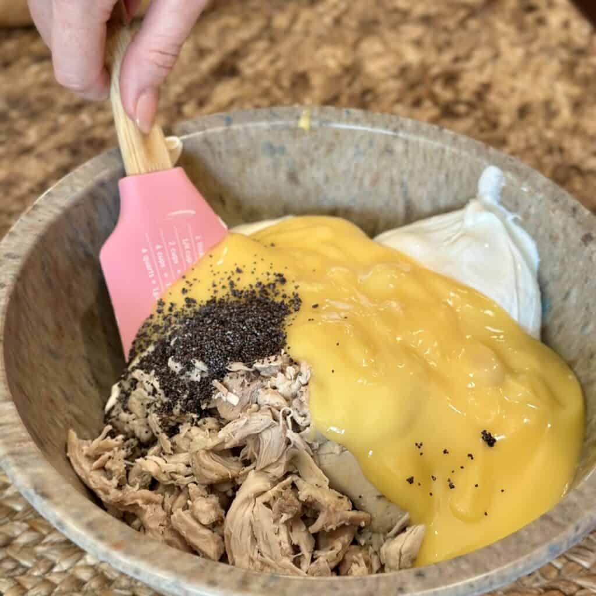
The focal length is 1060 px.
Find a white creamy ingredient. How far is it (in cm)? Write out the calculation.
Pixel: (471, 249)
Opposite edges: (233, 228), (536, 269)
Size in pixels = √((536 - 233)² + (269 - 228)²) = 306 px
Physical size ≈ 14.2 cm
Depth = focal length · physical size / size in pixels = 1060 · 14.2 / 306 = 49.2 cm
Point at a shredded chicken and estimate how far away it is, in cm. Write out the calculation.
Pixel: (241, 476)
Opposite edges: (70, 431), (420, 541)
Size in pixels = √((420 - 70)² + (541 - 431)²) = 367 px
Physical size ≈ 14.6 cm
Depth = focal length · physical size / size in pixels = 1060 · 14.6 / 367 = 42.2 cm
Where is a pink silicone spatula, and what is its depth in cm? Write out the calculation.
Pixel: (149, 212)
Opposite edges: (119, 2), (128, 353)
Size in pixels = √((128 - 119)² + (353 - 2)²) = 351 px
Physical size ≈ 15.8 cm
Depth = focal length · physical size / size in pixels = 1060 · 15.8 / 351 = 47.7 cm
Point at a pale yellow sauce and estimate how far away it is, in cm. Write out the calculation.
Pixel: (418, 380)
Opposite edges: (259, 231), (552, 506)
Size in pixels = √((552 - 259)² + (506 - 231)²) = 402 px
Physical size ≈ 16.5 cm
Depth = focal length · physical size / size in pixels = 1060 · 16.5 / 402 = 43.5 cm
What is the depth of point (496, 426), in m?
0.434
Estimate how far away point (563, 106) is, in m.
0.626
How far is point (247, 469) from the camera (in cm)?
42.1
